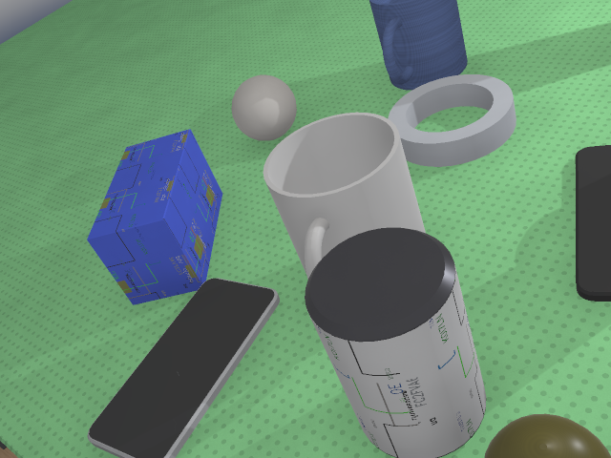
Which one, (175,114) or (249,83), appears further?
(175,114)

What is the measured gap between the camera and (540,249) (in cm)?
43.5

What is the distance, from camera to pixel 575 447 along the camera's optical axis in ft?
0.89

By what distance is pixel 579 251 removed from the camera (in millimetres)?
413

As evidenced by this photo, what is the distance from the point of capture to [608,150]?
1.564ft

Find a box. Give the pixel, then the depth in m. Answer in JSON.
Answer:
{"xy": [158, 218], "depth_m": 0.473}

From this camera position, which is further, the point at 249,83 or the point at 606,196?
the point at 249,83

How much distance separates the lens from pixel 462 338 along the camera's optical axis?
1.014 feet

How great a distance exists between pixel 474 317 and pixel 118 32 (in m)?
0.92

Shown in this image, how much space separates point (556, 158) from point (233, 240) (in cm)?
27.0

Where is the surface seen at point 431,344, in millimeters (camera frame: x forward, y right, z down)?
(291, 57, 52)

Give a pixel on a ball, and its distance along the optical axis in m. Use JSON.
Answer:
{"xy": [263, 108], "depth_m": 0.619}

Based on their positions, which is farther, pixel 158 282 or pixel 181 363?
pixel 158 282

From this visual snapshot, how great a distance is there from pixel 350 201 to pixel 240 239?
0.20 meters

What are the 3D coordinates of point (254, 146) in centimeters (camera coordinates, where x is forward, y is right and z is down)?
(66.6, -5.3, -8.6)

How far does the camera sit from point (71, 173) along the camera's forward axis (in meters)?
0.76

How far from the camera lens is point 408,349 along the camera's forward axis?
287mm

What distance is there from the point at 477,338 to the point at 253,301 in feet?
0.54

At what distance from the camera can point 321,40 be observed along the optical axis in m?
0.82
